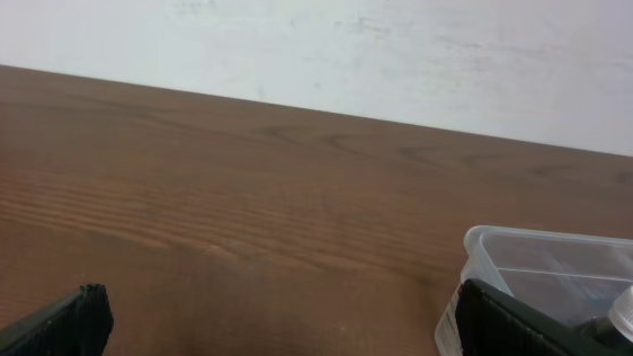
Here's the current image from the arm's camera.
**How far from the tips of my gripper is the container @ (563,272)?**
268 mm.

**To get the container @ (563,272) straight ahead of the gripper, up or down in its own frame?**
Down.

